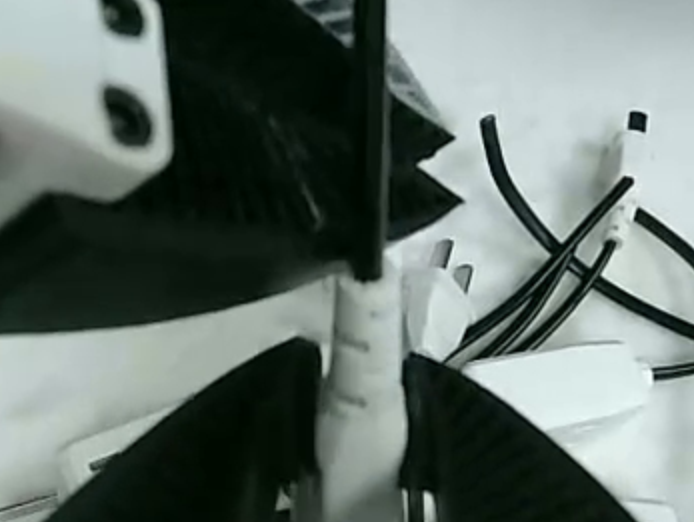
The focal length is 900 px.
**Camera-to-surface at (423,347) range? Use m. Leave out the unit.**
0.248

**The white plug near (351,459) is how far from the camera? Use m. Leave out the unit.**
0.118

**Is the surface at (257,495) farther from the camera than the surface at (519,397)? (Y/N)**
N

